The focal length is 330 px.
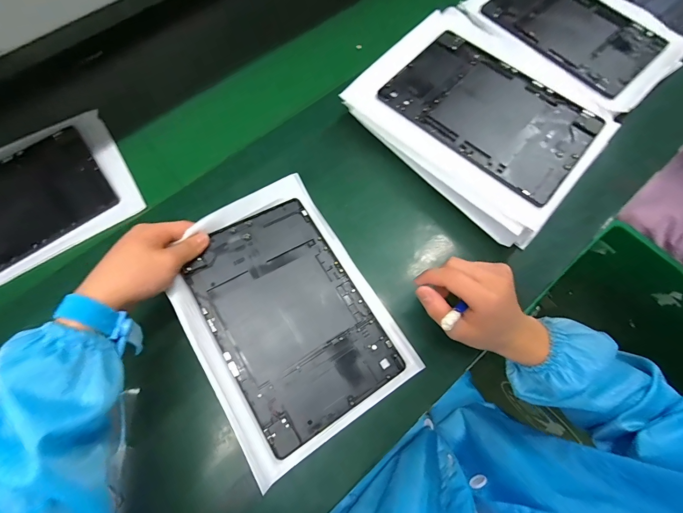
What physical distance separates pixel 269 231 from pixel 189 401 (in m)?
0.21

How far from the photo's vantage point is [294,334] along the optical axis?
1.135 ft

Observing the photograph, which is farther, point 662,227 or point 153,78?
point 153,78

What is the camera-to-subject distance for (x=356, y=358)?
13.73 inches

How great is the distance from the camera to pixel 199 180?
0.43 metres

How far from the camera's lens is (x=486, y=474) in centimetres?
35.5

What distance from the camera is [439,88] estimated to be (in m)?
0.41

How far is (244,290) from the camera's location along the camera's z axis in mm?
353

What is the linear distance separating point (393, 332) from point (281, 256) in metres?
0.15

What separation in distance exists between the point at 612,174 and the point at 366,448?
1.524 ft

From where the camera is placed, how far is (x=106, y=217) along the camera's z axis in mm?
413

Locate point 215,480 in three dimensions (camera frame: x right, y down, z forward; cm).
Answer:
(-12.9, 22.9, 33.4)

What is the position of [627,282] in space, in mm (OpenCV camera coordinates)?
(549, 49, 627)

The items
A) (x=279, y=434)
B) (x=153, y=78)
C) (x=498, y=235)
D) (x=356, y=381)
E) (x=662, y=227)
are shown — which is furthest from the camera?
(x=153, y=78)

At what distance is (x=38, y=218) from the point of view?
412 millimetres

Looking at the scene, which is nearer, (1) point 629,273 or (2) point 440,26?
(2) point 440,26

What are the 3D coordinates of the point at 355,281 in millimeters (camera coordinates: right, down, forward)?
(16, 29, 379)

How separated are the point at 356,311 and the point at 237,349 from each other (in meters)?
0.13

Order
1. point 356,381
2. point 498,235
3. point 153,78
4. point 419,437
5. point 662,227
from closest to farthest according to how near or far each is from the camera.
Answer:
point 356,381, point 498,235, point 419,437, point 662,227, point 153,78

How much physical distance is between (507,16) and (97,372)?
0.68 meters

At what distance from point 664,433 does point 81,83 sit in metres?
0.95

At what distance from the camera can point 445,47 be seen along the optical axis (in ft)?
1.43

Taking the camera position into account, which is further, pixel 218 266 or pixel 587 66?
pixel 587 66
